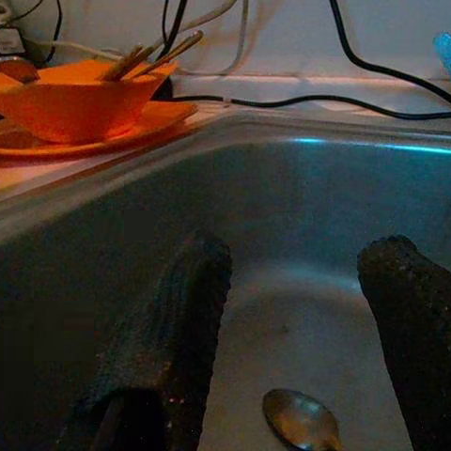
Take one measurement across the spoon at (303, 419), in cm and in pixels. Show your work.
Physical size: about 5.6 cm
Edge pixels: (265, 419), (335, 419)
Size in the image = 335 - 265 = 70 px
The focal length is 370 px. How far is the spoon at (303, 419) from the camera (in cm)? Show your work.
Depth = focal length * physical size / size in the image = 370 * 5.6 / 70 = 29.6 cm
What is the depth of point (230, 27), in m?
0.462
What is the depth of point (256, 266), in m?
0.400
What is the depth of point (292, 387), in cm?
32.0
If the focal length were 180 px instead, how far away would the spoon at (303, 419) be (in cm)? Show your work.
Depth = focal length * physical size / size in the image = 180 * 5.6 / 70 = 14.4 cm
